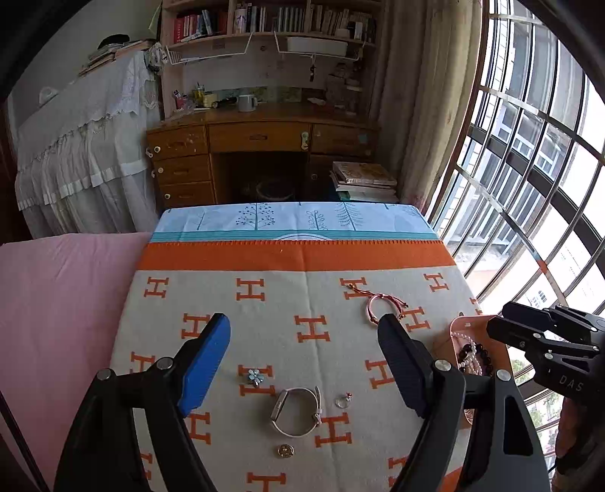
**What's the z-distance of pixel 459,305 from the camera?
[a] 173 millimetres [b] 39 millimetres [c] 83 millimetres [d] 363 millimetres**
d

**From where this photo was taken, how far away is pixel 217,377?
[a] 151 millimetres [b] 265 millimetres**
b

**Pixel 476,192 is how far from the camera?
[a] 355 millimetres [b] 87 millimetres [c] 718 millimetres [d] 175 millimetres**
c

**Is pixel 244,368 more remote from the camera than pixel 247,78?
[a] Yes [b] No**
b

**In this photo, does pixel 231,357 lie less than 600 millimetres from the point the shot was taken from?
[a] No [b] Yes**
b

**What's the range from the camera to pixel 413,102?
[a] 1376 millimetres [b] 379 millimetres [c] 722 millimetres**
c

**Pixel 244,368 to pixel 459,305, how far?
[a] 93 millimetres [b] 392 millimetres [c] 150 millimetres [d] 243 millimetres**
b

